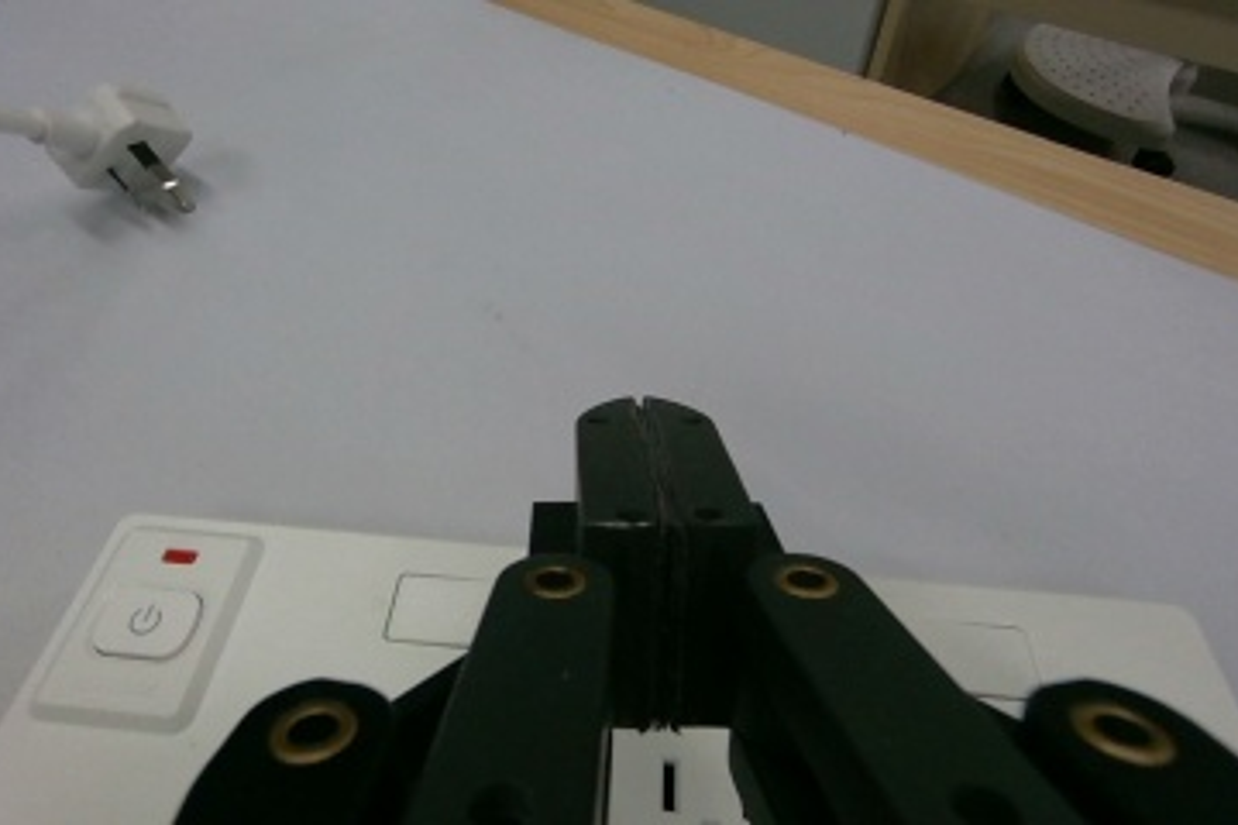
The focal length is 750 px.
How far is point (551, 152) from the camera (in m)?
0.29
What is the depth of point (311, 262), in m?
0.25
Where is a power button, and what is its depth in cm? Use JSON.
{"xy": [153, 617], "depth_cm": 13.6}
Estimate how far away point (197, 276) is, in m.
0.24
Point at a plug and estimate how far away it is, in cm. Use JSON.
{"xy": [115, 142], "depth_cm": 23.8}
